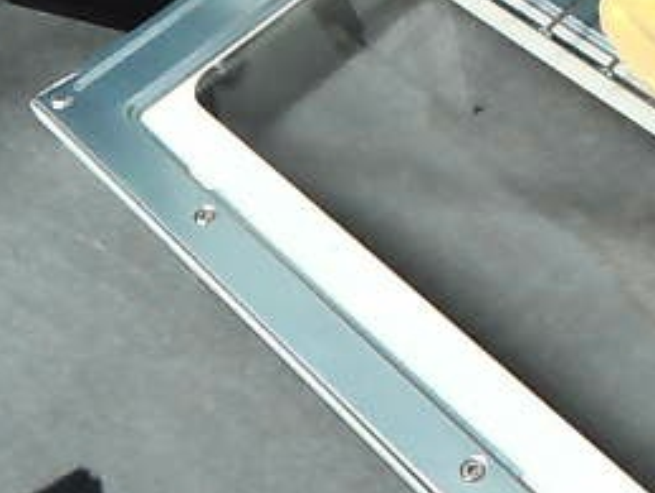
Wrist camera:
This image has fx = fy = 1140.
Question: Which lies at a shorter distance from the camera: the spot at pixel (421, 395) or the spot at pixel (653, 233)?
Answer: That would be the spot at pixel (421, 395).

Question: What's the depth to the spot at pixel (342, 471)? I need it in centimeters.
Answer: Approximately 35.0cm.

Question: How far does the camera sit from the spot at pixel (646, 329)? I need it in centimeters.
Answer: That's 35.0cm.

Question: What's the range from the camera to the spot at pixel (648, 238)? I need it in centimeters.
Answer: Around 36.6cm.

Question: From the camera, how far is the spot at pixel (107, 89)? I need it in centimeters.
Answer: The depth is 39.8cm.

